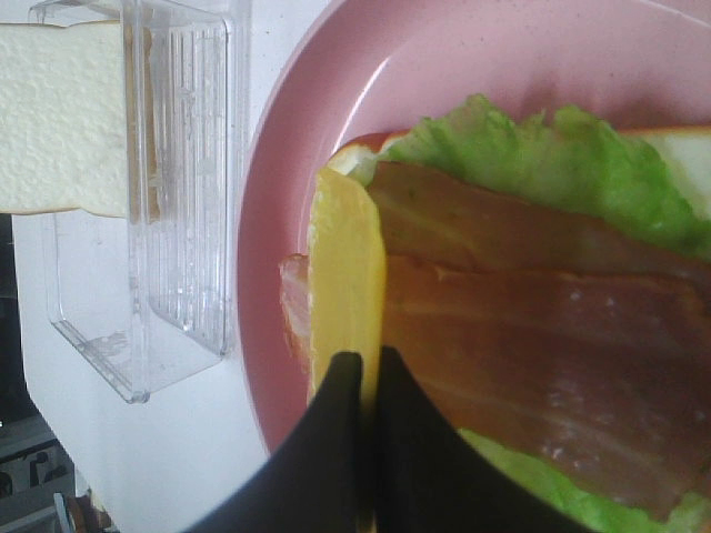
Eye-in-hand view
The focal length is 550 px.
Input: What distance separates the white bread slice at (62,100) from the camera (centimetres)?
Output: 29.4cm from the camera.
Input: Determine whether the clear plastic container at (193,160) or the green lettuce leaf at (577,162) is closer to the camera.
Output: The closer one is the green lettuce leaf.
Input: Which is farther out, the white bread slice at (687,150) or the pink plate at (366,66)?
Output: That would be the pink plate.
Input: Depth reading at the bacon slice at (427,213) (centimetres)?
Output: It's about 14.5cm away.
